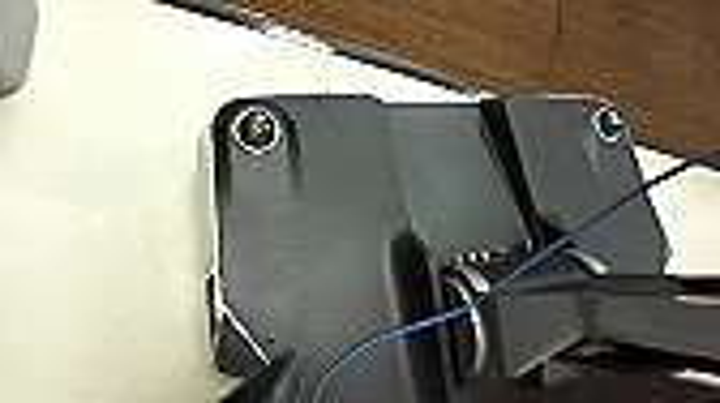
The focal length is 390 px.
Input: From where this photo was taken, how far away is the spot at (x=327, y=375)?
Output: 388 mm
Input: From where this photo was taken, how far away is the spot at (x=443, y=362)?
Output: 396 mm
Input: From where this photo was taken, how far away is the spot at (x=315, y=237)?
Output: 437 mm
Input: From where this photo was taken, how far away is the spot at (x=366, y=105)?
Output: 500 mm
